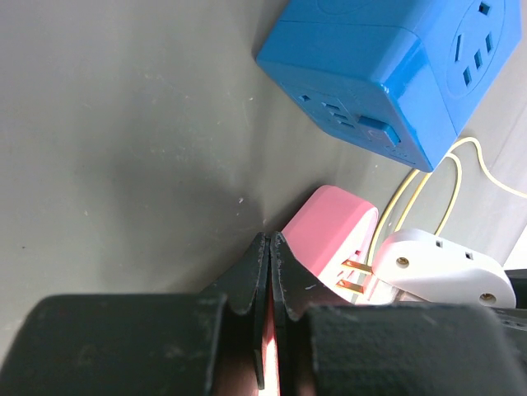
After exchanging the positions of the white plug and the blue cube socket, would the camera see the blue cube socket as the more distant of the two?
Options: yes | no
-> yes
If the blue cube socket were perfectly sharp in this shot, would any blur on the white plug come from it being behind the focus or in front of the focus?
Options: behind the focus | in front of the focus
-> behind the focus
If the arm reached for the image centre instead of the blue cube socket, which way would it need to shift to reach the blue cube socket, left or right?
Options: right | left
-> right
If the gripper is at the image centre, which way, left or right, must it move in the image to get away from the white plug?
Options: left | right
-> left
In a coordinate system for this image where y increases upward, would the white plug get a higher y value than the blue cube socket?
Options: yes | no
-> no
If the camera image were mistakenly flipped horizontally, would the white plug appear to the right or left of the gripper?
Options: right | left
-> left
